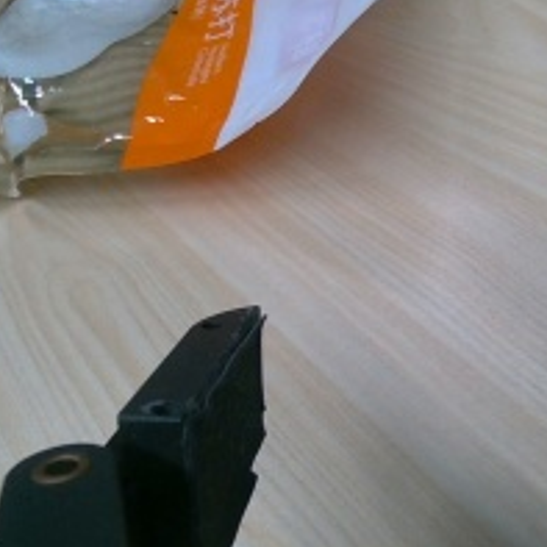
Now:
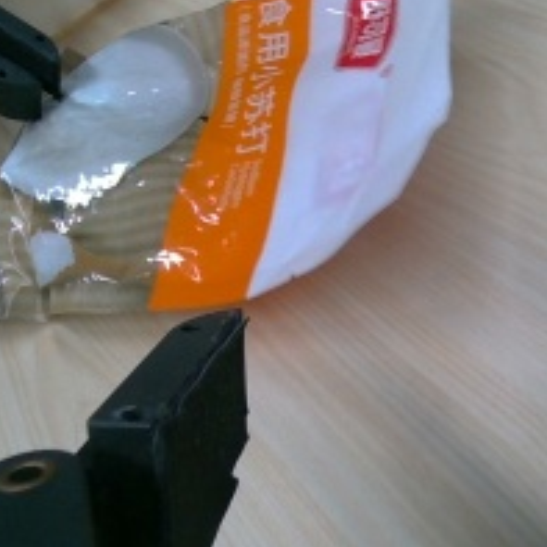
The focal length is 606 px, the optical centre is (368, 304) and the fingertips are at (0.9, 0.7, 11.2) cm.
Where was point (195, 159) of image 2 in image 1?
[165, 45]
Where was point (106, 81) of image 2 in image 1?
out of view
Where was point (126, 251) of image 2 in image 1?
[99, 121]
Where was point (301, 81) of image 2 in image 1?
out of view
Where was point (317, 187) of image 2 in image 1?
[280, 59]
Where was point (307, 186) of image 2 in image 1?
[271, 59]
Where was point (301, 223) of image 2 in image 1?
[265, 87]
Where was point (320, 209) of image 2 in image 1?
[282, 74]
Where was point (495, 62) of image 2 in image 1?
out of view
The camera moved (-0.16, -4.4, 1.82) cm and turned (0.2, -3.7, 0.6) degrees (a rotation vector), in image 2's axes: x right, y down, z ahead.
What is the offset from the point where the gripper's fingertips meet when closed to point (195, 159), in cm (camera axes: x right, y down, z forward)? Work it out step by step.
In image 1: (165, 45)
Lens distortion: small
With the camera's turn undone = (165, 45) rotated by (-0.2, 3.7, -0.6) degrees = (205, 54)
Disparity in y = 54 - 159 = -105 px
Pixels from centre = 54 - 304 = -250 px
Depth = (focal length * move down - pixels from centre * move ahead) / disparity = (606 * (-4.4) - (-250) * 1.82) / (-105) = (-2666.4 - (-455)) / (-105) = -2211.4 / (-105) = 21.1 cm
Right of the camera = (x - centre x) * depth / focal length = (195 - 368) * 21.1 / 606 = -6.0 cm
Down from the camera = (y - centre y) * depth / focal length = (159 - 304) * 21.1 / 606 = -5.0 cm
Offset = (right, down, depth) - fingertips = (-6.0, -5.0, 21.1) - (0.9, 0.7, 11.2) = (-6.9, -5.7, 9.9) cm
Between the fingers? no
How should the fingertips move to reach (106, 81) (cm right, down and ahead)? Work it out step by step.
In image 1: out of view, so can't triangulate
Depth by eye: about 23.9 cm
Right of the camera = (x - centre x) * depth / focal length = (106 - 368) * 23.9 / 606 = -10.3 cm
Down from the camera = (y - centre y) * depth / focal length = (81 - 304) * 23.9 / 606 = -8.8 cm
Offset = (right, down, depth) - fingertips = (-10.3, -8.8, 23.9) - (0.9, 0.7, 11.2) = (-11.2, -9.5, 12.7) cm
Between the fingers? no
